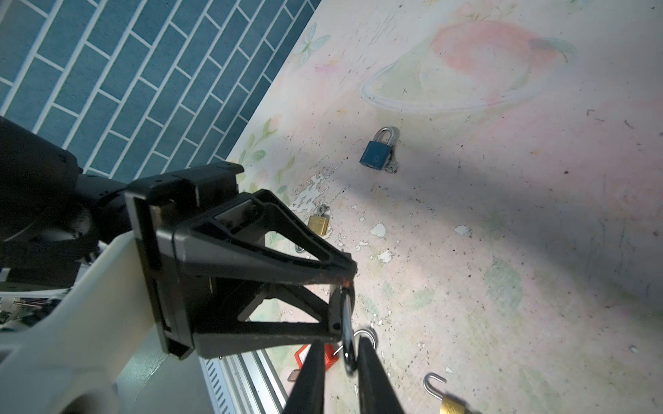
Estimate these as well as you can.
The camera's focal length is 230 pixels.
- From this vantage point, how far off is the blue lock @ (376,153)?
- The blue lock @ (376,153) sits about 343 mm away.
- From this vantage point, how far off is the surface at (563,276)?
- The surface at (563,276) sits about 209 mm away.
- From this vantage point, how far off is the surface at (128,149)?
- The surface at (128,149) sits about 538 mm away.
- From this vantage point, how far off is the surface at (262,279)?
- The surface at (262,279) sits about 110 mm away.
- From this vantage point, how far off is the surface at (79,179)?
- The surface at (79,179) sits about 154 mm away.
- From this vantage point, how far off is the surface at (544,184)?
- The surface at (544,184) sits about 236 mm away.
